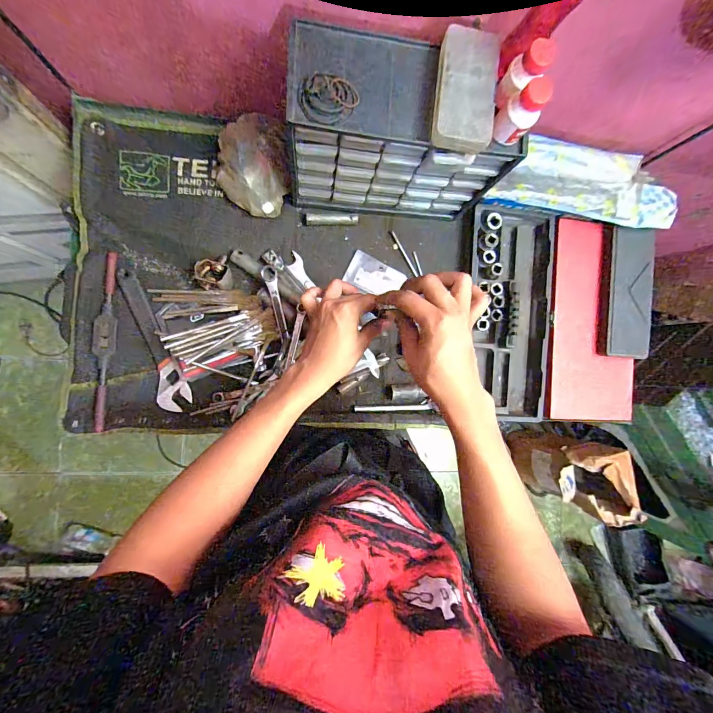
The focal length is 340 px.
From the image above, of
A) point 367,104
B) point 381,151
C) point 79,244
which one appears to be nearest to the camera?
point 367,104

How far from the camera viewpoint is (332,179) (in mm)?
516

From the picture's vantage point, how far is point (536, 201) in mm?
582

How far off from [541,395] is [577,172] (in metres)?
0.390

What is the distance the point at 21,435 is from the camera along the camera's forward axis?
118.2 centimetres

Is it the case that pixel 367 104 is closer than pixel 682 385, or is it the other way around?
pixel 367 104

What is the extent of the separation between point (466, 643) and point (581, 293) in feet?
2.104

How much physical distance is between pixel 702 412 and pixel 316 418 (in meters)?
1.066

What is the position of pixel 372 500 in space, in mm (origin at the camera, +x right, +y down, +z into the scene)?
(16, 145, 346)

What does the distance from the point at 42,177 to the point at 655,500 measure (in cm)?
181.6

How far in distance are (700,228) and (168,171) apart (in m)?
1.173

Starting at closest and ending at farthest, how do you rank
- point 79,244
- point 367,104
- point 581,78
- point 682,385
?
point 367,104, point 79,244, point 581,78, point 682,385

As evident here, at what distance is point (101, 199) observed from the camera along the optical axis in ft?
1.740

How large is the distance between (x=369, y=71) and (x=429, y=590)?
0.530m

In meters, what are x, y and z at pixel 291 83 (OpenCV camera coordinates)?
(-0.071, -0.300, 0.377)

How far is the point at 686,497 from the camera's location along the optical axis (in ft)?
3.335

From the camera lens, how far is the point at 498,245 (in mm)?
612

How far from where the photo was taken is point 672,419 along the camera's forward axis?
96.4 centimetres

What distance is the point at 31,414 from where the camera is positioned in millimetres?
1184

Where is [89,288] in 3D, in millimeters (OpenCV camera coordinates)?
(-414, -105, 531)

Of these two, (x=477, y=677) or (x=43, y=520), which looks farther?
(x=43, y=520)

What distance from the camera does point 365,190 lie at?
1.780 ft

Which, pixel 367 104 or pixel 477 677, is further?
pixel 367 104
